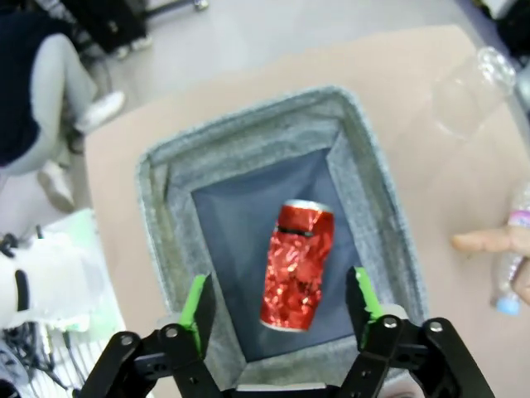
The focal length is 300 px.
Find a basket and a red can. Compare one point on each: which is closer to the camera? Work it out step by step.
Basket: pixel (239, 133), depth ≈ 31.4 cm
Red can: pixel (296, 264), depth ≈ 28.2 cm
Compare the depths: 28.2 < 31.4
Closer: red can
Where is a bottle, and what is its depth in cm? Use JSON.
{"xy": [507, 273], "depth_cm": 27.7}
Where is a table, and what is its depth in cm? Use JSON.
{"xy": [413, 74], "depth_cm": 34.5}
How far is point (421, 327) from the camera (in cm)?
9.3
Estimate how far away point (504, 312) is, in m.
0.266
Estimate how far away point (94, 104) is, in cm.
124.7
